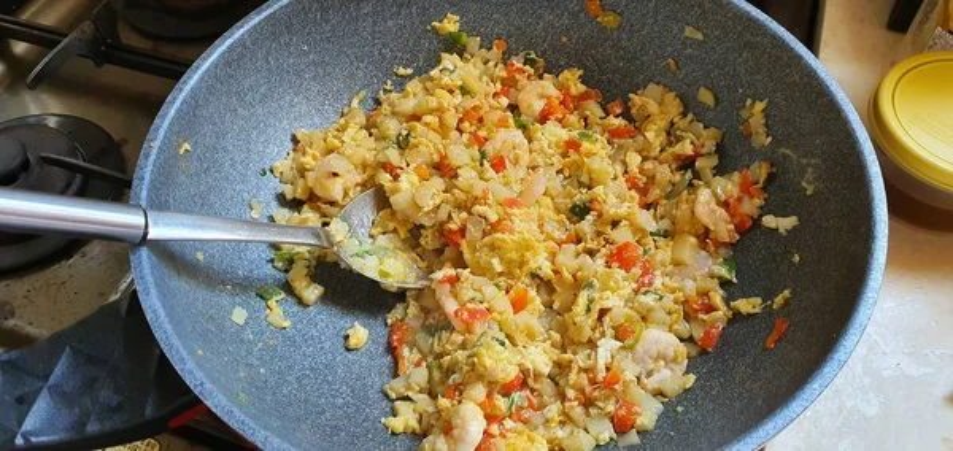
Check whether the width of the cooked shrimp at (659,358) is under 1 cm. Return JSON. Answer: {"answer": false}
